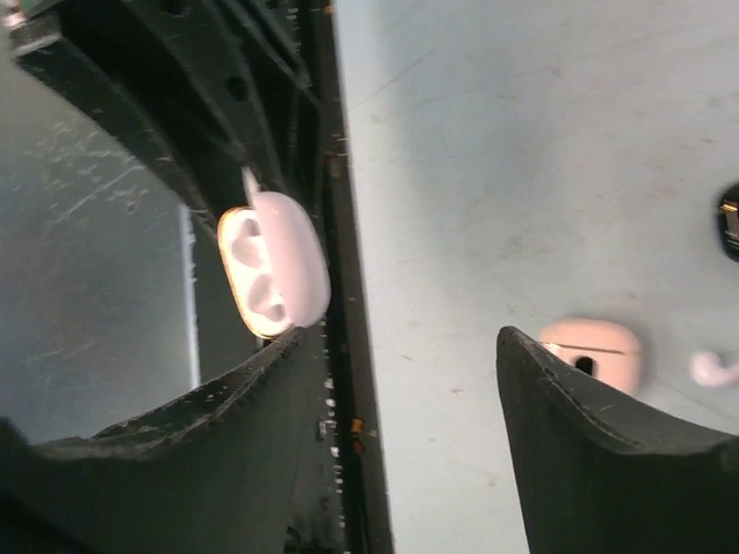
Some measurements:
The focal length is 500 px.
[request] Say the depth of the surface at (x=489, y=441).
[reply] Roughly 299 mm from the viewpoint.
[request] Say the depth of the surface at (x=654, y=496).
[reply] Roughly 51 mm from the viewpoint.
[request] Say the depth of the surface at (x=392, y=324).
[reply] Roughly 336 mm from the viewpoint.
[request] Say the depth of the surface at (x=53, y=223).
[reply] Roughly 509 mm from the viewpoint.
